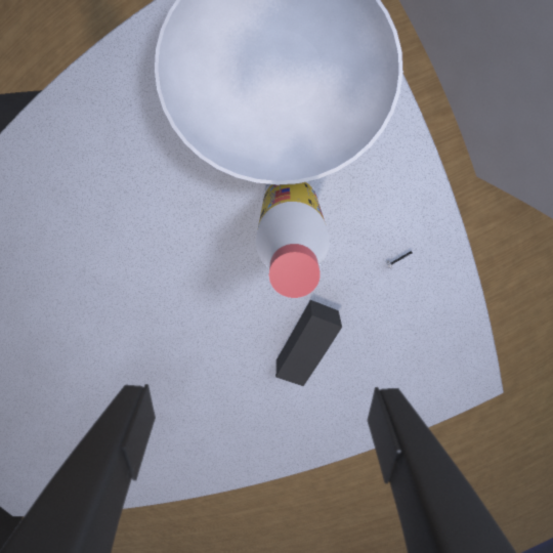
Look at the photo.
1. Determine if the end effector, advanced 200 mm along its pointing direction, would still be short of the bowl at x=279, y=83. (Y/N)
Y.
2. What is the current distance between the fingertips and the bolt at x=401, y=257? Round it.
32 cm.
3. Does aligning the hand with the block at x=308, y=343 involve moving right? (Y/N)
Y.
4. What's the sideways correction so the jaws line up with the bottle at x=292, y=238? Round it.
2 cm right.
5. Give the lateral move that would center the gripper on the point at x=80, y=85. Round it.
18 cm left.
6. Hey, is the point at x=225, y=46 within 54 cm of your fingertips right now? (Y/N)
Y.
